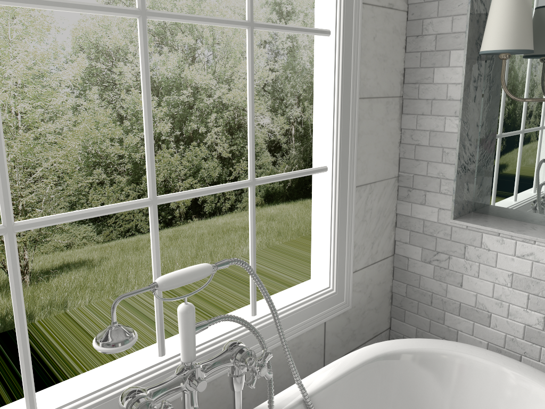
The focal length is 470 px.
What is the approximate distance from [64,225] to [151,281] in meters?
1.68

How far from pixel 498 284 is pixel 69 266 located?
5.82 m

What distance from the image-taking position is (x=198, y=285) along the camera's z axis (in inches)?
288

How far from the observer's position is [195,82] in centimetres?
730

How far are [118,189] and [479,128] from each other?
18.3 feet

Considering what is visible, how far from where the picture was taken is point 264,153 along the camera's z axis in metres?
8.51

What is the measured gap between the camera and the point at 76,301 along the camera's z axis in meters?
6.54

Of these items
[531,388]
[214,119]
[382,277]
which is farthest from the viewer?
[214,119]

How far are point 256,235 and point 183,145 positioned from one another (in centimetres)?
234

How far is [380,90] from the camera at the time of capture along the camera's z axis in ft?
6.56

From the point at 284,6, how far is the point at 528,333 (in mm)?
7484

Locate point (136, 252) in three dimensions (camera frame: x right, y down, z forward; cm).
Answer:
(-203, 101, 705)

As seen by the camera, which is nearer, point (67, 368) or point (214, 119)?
point (67, 368)

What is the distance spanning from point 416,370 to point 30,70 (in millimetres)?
5637

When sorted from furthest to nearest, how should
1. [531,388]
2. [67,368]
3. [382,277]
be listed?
[67,368], [382,277], [531,388]

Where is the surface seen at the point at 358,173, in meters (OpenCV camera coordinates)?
(0.36, -0.05, 1.99)

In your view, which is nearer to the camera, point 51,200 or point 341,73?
point 341,73

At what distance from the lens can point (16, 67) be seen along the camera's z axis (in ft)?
18.4

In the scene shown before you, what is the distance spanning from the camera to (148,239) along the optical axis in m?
7.16

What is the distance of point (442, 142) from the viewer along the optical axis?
2.02 m

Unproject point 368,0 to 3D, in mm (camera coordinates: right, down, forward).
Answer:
(375, -722, 1852)

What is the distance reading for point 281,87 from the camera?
337 inches

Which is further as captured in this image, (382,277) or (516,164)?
(382,277)
